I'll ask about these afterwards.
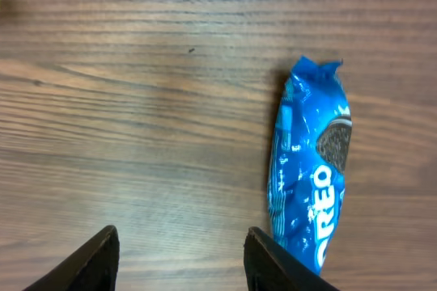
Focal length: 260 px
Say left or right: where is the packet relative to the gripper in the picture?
Right.
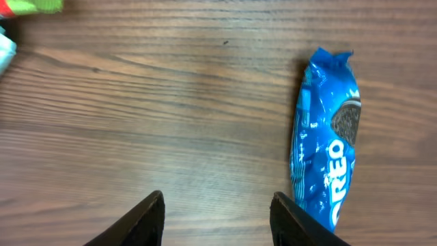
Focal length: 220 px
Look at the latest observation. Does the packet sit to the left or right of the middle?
Right.
